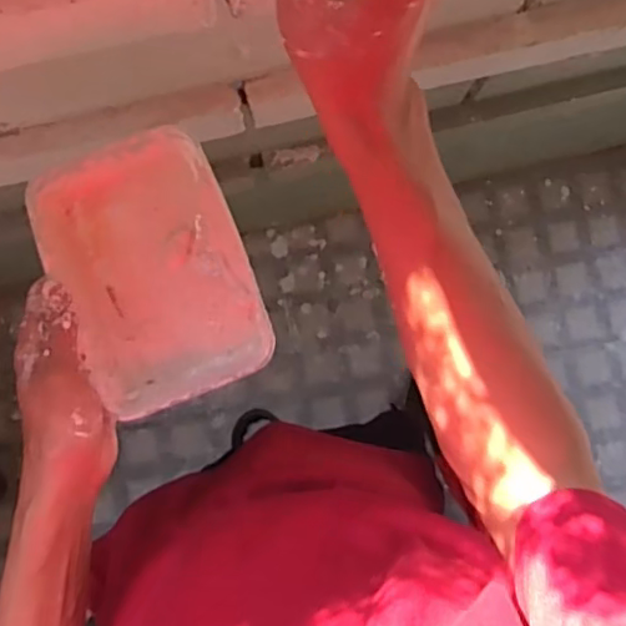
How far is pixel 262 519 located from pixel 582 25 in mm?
656

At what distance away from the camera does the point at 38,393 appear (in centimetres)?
41.6

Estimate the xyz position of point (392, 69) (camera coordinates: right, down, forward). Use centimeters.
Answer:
(3.3, -10.2, 28.9)

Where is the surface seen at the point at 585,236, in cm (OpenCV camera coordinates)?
(62.5, -17.8, 161.2)

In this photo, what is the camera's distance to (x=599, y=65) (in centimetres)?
100.4

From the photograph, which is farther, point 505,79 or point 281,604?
point 505,79

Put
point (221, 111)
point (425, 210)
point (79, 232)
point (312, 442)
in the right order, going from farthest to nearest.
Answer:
point (221, 111) > point (312, 442) > point (79, 232) > point (425, 210)

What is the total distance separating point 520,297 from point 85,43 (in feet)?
4.06

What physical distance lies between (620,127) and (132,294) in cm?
137.3

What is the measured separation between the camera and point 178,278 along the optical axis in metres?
0.48

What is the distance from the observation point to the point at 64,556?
425mm

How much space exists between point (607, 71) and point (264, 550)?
916 mm

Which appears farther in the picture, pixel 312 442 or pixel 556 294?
pixel 556 294

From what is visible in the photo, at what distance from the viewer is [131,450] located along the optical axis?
58.45 inches

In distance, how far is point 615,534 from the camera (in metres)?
0.34

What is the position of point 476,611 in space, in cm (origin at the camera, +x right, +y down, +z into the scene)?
(7.8, 14.1, 35.5)

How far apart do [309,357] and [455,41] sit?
86.5 cm

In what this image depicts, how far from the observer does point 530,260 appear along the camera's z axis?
1.60 m

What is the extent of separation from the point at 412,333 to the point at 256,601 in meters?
0.16

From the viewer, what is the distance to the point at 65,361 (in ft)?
1.39

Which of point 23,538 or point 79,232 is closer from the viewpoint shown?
point 23,538

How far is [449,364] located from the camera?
371mm

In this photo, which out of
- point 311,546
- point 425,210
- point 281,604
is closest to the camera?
point 425,210
